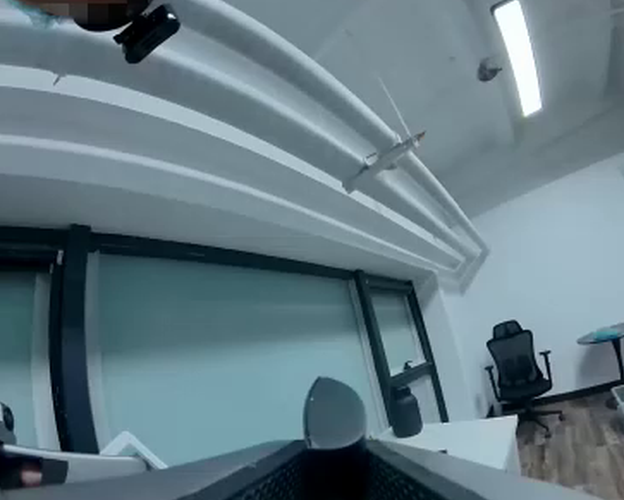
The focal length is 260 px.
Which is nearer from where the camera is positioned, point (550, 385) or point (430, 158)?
point (550, 385)

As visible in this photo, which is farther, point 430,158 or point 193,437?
point 430,158

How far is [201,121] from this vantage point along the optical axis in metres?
0.988

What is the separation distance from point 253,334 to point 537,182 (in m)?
3.574

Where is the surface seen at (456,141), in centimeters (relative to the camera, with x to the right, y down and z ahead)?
(168.6, -138.5, 289.4)

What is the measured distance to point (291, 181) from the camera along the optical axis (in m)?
1.338

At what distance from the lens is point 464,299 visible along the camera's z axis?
2.965m

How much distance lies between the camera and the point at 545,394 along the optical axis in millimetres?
1935

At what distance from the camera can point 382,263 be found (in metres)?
1.951

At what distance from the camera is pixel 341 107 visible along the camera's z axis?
95.8 cm

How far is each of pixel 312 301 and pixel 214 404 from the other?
2.850ft

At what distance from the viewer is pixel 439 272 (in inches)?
100.58

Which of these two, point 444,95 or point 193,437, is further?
point 444,95

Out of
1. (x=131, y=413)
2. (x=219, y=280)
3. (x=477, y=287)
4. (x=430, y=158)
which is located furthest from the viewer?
(x=430, y=158)

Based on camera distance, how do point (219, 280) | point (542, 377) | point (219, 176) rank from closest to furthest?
point (219, 176)
point (219, 280)
point (542, 377)

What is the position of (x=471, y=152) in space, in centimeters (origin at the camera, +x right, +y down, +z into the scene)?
(202.3, -137.5, 307.6)

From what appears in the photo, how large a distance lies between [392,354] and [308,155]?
1.633 m

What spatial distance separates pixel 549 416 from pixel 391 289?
216.3 cm

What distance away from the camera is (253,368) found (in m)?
1.161

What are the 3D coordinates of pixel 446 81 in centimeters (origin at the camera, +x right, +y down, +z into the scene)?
(119.6, -166.0, 219.1)

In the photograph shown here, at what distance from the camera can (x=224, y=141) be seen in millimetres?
1044

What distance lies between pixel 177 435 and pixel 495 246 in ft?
11.694

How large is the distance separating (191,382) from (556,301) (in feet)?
11.384
